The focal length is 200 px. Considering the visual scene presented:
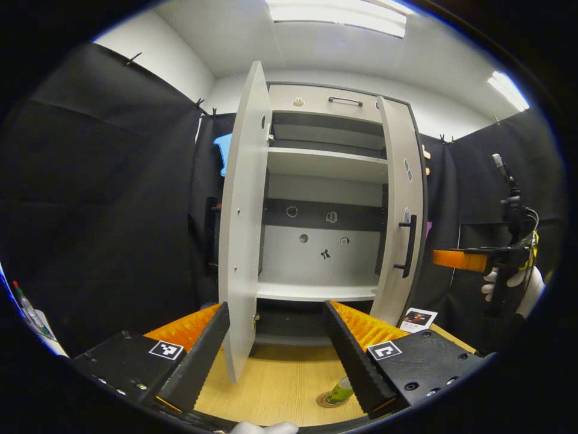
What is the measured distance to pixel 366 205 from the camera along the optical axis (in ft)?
2.562

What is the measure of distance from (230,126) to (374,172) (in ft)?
3.214

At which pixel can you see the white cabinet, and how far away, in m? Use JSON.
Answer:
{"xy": [324, 163], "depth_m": 0.577}

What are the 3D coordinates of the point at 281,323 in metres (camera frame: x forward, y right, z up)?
(0.639, -0.026, -0.458)

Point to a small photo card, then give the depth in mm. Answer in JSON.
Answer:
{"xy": [418, 317], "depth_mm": 587}

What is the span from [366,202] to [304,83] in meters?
0.589

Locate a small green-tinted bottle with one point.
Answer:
(342, 391)

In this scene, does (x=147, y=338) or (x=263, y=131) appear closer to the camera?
(x=147, y=338)

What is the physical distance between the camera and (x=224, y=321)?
0.131m

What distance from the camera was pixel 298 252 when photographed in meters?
0.776

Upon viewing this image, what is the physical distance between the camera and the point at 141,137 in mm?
641

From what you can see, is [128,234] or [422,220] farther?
[128,234]

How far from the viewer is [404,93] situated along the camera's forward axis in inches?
51.03

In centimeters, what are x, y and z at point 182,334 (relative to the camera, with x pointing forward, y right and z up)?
(8.5, -6.5, -8.1)

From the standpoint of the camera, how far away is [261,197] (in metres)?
0.473

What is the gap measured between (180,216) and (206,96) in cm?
138.8

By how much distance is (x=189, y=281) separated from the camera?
107.0 centimetres

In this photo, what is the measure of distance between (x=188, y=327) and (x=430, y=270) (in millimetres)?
1332

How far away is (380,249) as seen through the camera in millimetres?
760

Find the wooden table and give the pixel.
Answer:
(279, 386)

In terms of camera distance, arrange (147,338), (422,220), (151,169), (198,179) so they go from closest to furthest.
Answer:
1. (147,338)
2. (422,220)
3. (151,169)
4. (198,179)
